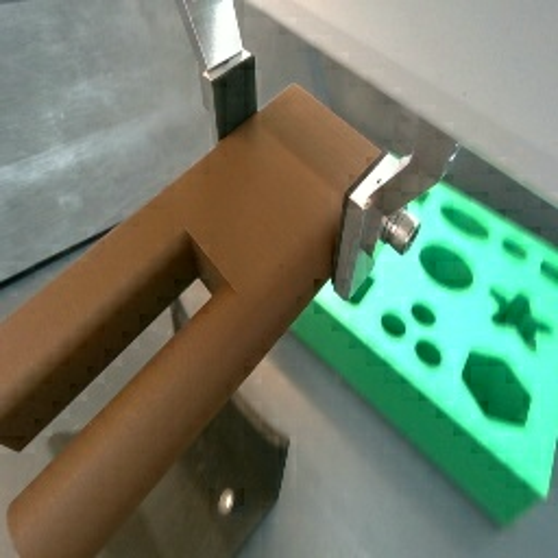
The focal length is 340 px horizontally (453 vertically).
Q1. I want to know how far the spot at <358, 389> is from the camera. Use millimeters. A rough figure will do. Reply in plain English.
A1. Along the camera's viewing axis, the spot at <358, 389> is 302 millimeters out.

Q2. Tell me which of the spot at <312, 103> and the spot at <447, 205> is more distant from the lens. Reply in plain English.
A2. Comparing the spot at <447, 205> and the spot at <312, 103>, the more distant object is the spot at <447, 205>.

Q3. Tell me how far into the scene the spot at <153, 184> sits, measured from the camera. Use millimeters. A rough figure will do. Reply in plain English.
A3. Relative to the camera, the spot at <153, 184> sits at a depth of 416 millimeters.

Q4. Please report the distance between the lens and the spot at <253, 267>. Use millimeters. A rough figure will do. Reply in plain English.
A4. The range from the camera to the spot at <253, 267> is 117 millimeters.

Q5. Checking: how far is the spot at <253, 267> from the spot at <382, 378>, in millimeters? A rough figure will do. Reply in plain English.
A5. Between the spot at <253, 267> and the spot at <382, 378>, the distance is 198 millimeters.

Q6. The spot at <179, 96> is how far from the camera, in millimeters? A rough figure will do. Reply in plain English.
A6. The spot at <179, 96> lies at roughly 446 millimeters from the camera.

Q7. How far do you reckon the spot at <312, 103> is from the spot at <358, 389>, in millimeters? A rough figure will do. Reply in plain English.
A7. The distance from the spot at <312, 103> to the spot at <358, 389> is 208 millimeters.

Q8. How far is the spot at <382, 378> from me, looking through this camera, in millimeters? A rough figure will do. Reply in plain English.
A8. The z-distance from the camera to the spot at <382, 378> is 277 millimeters.

